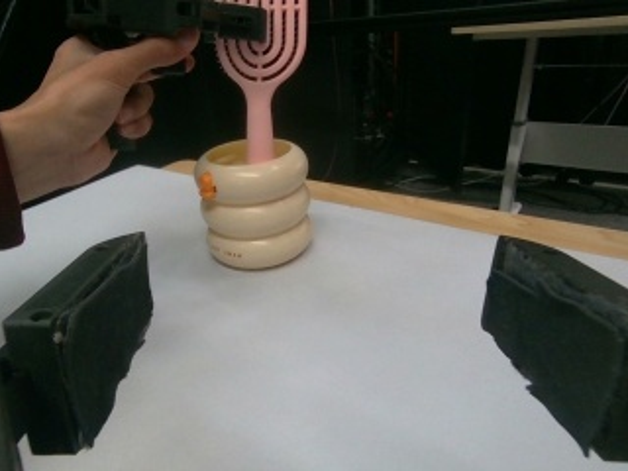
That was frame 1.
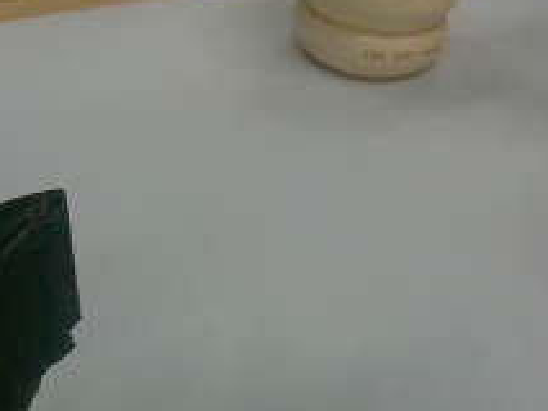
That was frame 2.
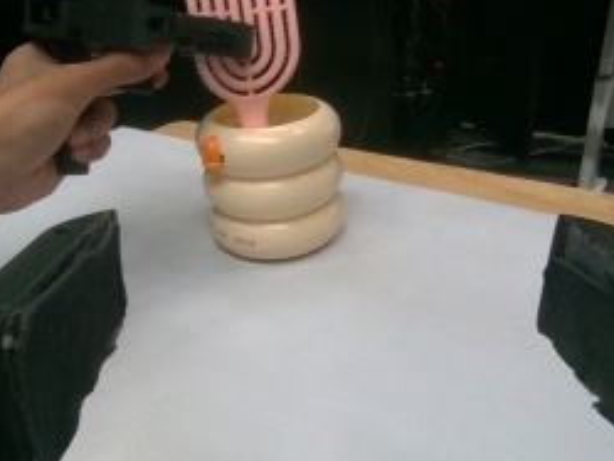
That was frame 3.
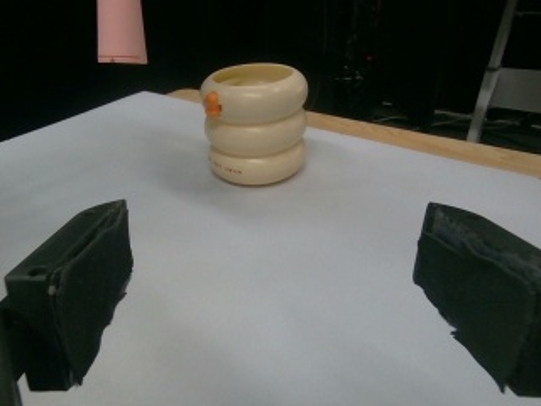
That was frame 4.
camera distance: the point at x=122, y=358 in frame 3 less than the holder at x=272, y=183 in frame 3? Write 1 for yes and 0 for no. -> 1
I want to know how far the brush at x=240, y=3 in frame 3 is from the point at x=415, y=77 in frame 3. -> Close to 169.8cm.
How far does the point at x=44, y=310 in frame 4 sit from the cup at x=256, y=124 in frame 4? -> roughly 28.6cm
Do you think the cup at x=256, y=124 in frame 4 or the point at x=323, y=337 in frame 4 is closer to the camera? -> The point at x=323, y=337 in frame 4 sits closer.
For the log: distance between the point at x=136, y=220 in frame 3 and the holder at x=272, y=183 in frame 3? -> Somewhere around 16.7cm.
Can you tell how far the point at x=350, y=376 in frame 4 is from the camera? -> 20.3cm or so.
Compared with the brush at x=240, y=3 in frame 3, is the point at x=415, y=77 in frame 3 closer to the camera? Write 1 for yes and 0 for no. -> 0
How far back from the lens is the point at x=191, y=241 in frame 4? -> Roughly 30.2cm.
